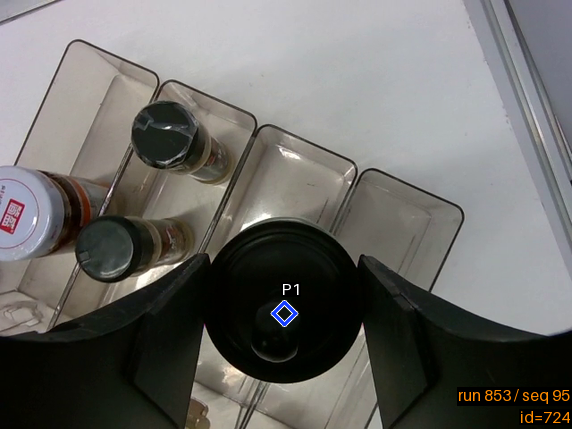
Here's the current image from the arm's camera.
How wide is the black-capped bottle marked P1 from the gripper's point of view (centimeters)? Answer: 5.7 centimeters
